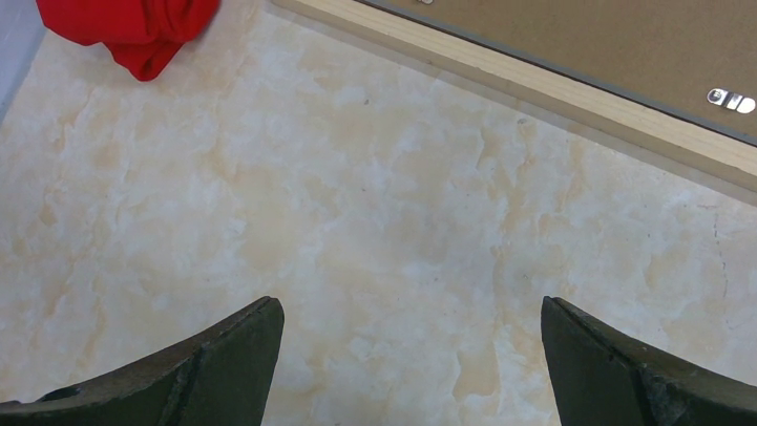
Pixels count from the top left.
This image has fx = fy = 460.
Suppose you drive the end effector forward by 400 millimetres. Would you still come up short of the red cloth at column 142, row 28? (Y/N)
N

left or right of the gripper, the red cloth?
left

